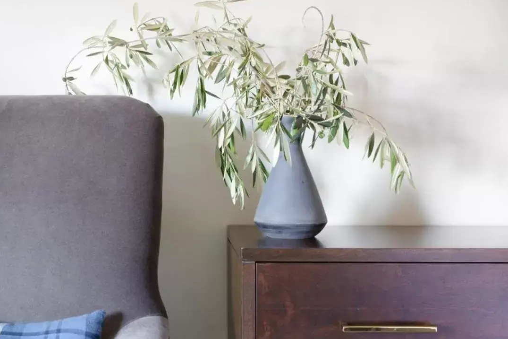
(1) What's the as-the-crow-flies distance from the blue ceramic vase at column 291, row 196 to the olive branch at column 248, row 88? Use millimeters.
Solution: 278 mm
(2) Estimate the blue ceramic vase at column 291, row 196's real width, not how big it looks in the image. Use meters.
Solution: 0.143 m
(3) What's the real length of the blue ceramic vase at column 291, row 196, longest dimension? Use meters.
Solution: 0.287 m
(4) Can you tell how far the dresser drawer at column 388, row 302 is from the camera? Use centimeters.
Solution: 225.4 cm
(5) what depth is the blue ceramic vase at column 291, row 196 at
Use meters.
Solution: 2.429 m
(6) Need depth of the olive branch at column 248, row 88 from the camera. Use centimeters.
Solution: 242.6 cm
